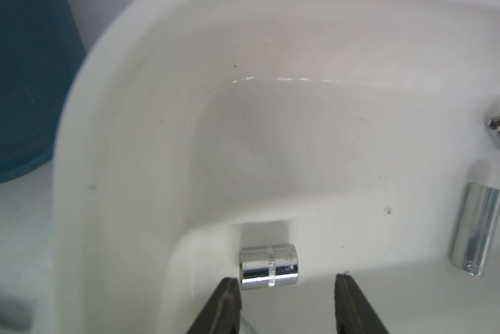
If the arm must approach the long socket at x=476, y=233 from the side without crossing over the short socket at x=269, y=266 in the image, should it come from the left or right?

right

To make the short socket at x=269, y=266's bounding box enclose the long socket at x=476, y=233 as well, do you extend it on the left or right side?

right

